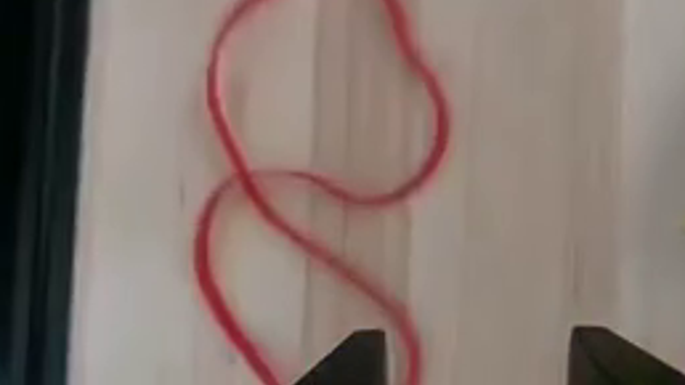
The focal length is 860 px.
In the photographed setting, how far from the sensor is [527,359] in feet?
0.55

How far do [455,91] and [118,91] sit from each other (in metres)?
0.10

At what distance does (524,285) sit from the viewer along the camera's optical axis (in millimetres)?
170

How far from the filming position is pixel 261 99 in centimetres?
20.7

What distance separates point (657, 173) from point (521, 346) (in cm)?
4.3

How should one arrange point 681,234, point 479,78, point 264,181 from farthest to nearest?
point 264,181 > point 479,78 > point 681,234

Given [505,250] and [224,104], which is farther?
[224,104]

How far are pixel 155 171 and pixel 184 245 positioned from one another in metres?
0.02

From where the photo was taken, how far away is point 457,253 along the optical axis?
0.585 ft

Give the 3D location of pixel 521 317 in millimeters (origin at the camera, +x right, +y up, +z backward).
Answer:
(36, -25, -170)

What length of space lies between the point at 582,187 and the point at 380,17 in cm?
6.0

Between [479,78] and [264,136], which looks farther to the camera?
[264,136]

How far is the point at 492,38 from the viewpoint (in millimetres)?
180

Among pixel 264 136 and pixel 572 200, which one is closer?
pixel 572 200

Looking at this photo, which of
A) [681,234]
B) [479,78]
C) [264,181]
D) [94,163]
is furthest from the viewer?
[94,163]

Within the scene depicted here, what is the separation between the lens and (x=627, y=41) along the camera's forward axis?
0.543 ft

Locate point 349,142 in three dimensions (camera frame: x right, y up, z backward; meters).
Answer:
(0.002, 0.011, -0.194)

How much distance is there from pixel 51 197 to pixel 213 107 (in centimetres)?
5.8

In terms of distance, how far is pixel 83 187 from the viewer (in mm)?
233

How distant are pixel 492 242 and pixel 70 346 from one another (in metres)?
0.12

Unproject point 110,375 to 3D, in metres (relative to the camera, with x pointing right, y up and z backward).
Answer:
(-0.058, -0.046, -0.222)

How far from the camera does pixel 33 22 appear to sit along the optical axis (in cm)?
25.4

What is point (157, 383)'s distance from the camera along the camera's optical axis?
0.701 feet
